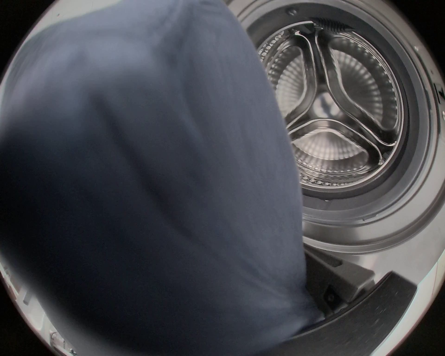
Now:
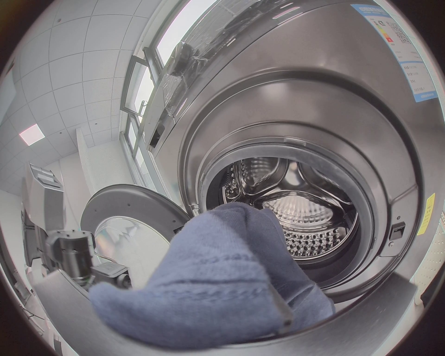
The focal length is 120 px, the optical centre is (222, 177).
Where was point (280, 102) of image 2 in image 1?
out of view
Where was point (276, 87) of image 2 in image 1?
out of view
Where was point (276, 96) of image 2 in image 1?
out of view
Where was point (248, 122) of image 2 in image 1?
out of view
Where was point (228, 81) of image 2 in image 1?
out of view
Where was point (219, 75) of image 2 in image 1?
out of view
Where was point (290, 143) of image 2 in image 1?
moved
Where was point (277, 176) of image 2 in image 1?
[304, 104]
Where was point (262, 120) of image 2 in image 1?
out of view
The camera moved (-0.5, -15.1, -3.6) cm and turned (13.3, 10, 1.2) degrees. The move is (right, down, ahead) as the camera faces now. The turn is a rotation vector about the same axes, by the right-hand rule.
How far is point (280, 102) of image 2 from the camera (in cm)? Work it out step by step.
Match in image 1: out of view, so can't triangulate
Depth ≈ 10.2 cm
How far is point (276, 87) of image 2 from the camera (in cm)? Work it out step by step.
Match in image 1: out of view, so can't triangulate
Depth ≈ 9.6 cm
